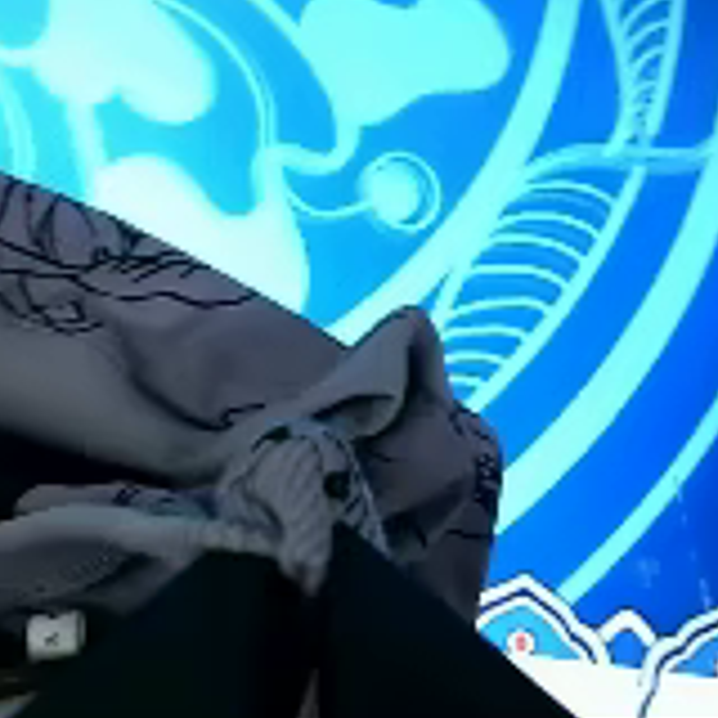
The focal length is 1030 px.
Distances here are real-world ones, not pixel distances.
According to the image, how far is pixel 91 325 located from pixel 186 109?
4.55 inches

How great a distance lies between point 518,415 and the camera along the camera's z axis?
50.0cm

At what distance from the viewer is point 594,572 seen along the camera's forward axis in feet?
1.644

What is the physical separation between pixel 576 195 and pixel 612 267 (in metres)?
0.040

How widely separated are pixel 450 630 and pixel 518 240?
0.386 m

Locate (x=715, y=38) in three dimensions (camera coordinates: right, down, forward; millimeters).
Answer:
(183, -165, 559)

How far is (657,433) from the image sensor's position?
52.0 centimetres

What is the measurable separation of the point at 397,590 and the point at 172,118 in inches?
14.20

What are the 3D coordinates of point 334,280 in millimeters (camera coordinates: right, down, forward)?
(-12, -37, 482)

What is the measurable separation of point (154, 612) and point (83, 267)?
1.033 feet

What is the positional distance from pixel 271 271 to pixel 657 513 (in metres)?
0.223

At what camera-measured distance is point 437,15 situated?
51.6cm

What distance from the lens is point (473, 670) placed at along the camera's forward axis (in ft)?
0.432

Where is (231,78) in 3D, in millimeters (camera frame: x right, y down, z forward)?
(-60, -131, 482)

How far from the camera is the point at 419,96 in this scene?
0.508 meters

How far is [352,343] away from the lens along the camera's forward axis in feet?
1.566

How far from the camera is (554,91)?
52.8cm

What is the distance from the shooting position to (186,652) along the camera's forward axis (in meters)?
0.132
